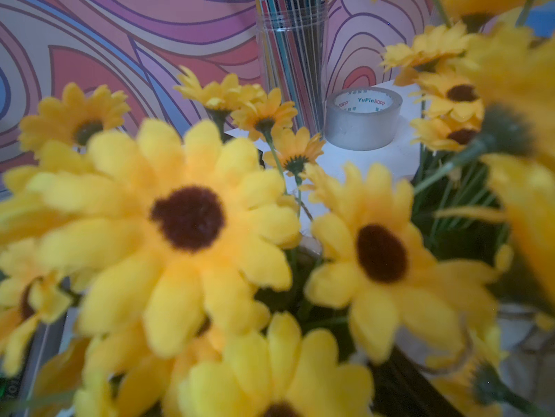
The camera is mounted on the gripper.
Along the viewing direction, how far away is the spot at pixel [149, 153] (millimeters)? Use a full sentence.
Measured from the camera, the spot at pixel [149, 153] is 62mm away.
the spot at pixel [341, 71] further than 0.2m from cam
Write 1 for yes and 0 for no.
1
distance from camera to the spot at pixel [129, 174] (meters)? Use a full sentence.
The range from the camera to the spot at pixel [129, 174] is 0.059m.
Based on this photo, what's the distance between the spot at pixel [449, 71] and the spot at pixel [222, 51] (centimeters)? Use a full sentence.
In the real scene, the spot at pixel [449, 71] and the spot at pixel [222, 51] are separated by 36.9cm, point to point.
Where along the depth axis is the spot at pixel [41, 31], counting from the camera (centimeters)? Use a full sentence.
The camera sees the spot at pixel [41, 31] at a depth of 28.1cm.
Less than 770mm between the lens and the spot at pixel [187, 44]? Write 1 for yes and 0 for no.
1
